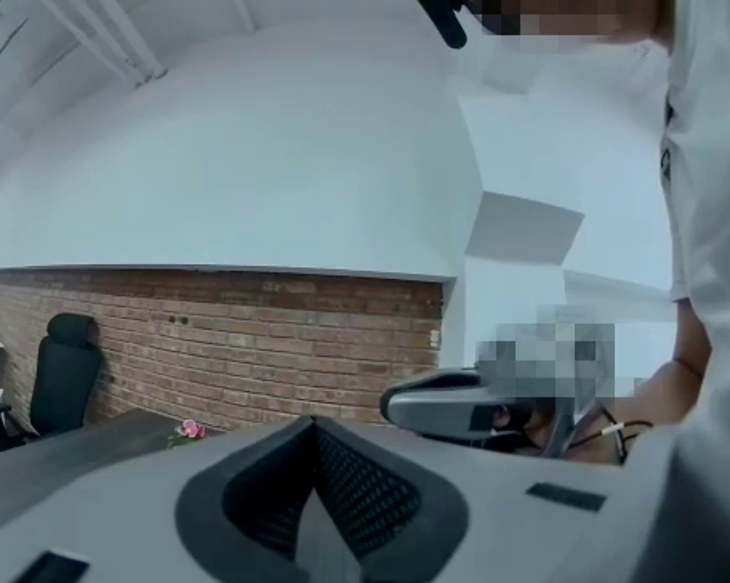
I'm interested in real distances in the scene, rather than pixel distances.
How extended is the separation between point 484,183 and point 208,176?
3.239 feet

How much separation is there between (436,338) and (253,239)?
0.760 m

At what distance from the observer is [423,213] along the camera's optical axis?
834 millimetres

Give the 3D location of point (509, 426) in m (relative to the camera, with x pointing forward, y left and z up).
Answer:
(0.158, -0.110, -0.096)

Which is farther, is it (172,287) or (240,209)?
(172,287)

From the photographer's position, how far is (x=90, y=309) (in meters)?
0.789

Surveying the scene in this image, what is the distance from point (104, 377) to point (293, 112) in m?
1.613

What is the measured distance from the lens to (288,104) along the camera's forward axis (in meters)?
0.879

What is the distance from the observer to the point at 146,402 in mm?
766

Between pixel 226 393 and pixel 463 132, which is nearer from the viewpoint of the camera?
pixel 463 132

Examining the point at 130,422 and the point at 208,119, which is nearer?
the point at 130,422

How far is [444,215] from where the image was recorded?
840 millimetres

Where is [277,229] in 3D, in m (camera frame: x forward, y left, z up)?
(0.785, 0.296, 0.218)

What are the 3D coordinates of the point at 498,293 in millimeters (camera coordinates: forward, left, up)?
(755, -426, -6)

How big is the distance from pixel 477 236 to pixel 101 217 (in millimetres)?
1650

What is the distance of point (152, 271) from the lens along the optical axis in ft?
2.803

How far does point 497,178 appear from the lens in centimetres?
64.4

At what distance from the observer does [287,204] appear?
2.630ft

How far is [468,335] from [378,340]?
316 millimetres

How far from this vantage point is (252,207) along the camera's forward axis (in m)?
0.792

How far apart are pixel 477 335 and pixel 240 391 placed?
873 mm
